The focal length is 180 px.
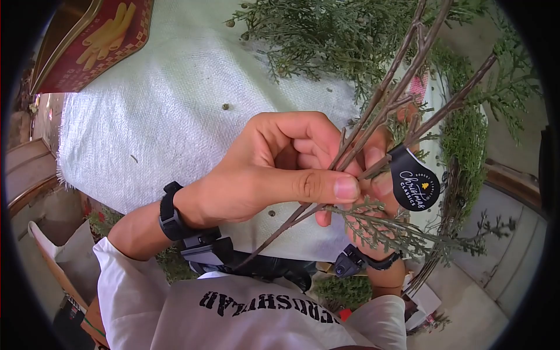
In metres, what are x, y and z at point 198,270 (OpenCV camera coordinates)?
(-0.201, 0.245, 0.364)

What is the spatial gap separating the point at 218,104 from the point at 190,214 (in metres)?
0.120

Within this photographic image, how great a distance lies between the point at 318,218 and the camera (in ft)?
0.402

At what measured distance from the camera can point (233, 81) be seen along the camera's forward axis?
0.166m

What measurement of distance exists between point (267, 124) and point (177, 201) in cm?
11.1

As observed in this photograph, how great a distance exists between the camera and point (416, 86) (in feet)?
0.661

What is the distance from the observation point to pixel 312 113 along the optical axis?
0.382ft

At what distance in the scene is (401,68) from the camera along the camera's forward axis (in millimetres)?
200

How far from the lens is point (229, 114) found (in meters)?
0.187

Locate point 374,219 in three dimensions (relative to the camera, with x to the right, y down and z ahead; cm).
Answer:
(5.4, 2.7, 8.9)

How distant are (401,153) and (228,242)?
0.609 ft

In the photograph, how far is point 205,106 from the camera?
0.179 meters

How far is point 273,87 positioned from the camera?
0.599 ft

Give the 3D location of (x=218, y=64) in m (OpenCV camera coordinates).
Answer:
(-0.066, -0.114, 0.160)

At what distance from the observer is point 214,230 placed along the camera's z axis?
0.191 meters
